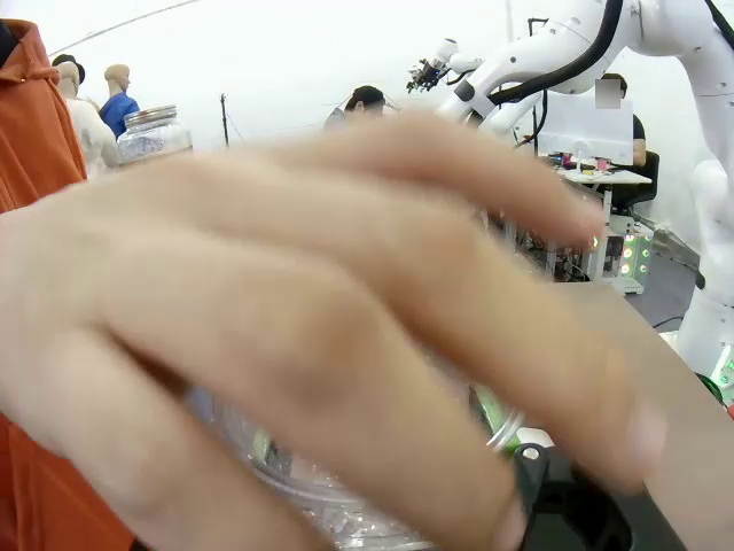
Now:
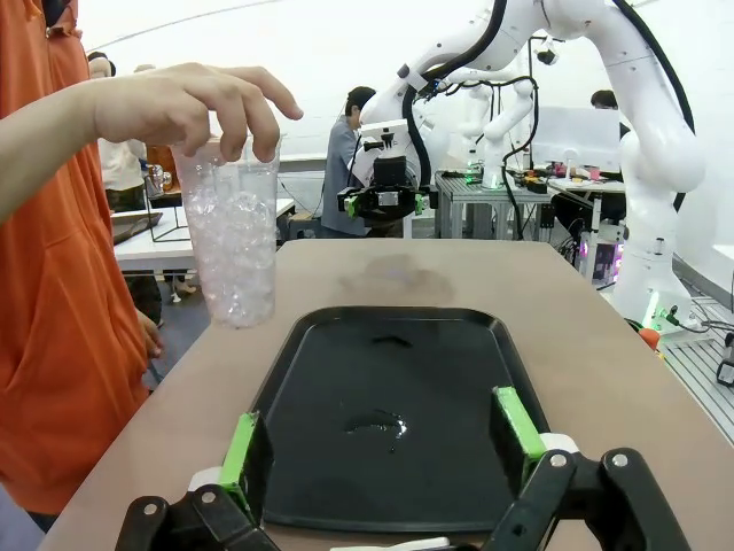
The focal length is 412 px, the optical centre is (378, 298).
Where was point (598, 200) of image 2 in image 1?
[608, 192]
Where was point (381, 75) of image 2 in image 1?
[369, 60]
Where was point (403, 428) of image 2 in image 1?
out of view
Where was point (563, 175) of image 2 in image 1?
[573, 166]
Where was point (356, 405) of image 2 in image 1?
out of view
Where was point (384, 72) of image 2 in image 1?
[372, 57]
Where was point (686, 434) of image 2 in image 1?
out of view
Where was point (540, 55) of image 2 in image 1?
hidden
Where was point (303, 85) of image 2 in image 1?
[286, 74]
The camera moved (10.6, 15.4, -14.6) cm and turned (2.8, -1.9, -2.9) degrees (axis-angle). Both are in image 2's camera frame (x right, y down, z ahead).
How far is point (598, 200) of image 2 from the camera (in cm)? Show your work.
Same point in image 1: (608, 192)
Lens distortion: too large to triangulate
Depth by eye ≈ 220.9 cm
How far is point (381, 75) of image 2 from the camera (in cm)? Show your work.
Same point in image 1: (369, 60)
Lens distortion: too large to triangulate
Depth by eye ≈ 369.2 cm
